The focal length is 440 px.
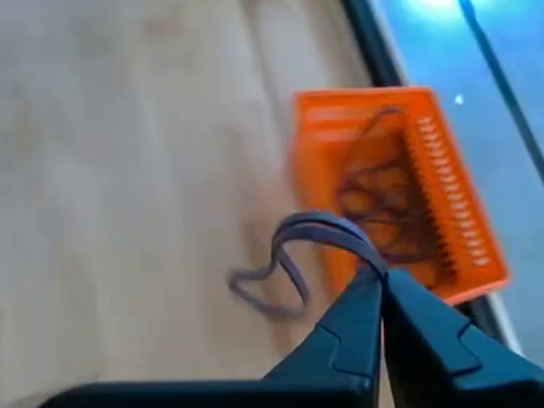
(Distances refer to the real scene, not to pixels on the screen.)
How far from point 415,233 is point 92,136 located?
22.9 centimetres

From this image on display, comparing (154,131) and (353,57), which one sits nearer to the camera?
(154,131)

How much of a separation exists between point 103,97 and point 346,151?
169 mm

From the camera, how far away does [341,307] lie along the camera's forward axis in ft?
0.257

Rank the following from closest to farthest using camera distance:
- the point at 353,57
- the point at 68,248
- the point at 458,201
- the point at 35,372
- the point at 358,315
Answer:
1. the point at 358,315
2. the point at 35,372
3. the point at 68,248
4. the point at 458,201
5. the point at 353,57

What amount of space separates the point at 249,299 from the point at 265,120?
0.134 metres

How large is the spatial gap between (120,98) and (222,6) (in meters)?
0.120

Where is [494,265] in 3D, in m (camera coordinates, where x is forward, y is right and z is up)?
(0.271, 0.148, -0.041)

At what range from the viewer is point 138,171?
29.4 cm

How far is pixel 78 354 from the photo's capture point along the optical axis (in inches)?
9.72

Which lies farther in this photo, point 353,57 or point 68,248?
point 353,57

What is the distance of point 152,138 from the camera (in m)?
0.305

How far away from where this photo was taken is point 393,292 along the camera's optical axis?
8.5cm

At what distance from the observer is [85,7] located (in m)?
0.331

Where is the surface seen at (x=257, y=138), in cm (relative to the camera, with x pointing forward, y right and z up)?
(32.5, -0.9, 4.8)

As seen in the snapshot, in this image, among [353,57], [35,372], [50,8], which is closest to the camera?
[35,372]

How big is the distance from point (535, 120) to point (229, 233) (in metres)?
1.867

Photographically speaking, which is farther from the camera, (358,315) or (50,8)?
(50,8)

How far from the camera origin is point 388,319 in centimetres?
8.3

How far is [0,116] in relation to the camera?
28.6 centimetres

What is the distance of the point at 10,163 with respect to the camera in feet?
0.910

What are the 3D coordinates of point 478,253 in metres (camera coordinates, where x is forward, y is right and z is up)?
(0.284, 0.143, -0.035)

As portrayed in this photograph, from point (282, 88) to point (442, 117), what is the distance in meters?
0.126
